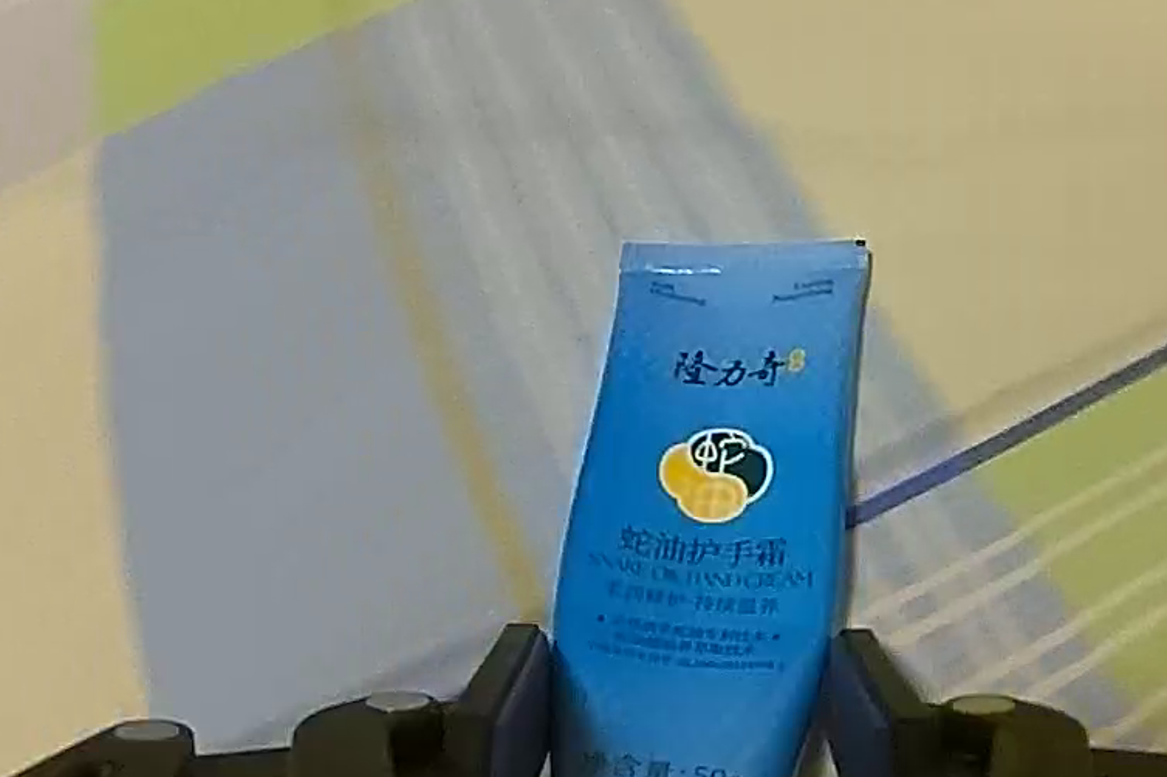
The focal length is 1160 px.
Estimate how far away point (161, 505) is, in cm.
19.8
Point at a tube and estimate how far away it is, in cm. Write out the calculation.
Location: (704, 539)
Opposite edges: (557, 591), (836, 615)
Span in pixels = sqrt((836 - 557)^2 + (615 - 591)^2) = 280 px
True span ≈ 3.9 cm
Distance from the camera = focal length * true span / span in pixels = 1160 * 3.9 / 280 = 16.2 cm
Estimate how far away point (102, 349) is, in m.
0.221
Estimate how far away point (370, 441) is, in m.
0.201
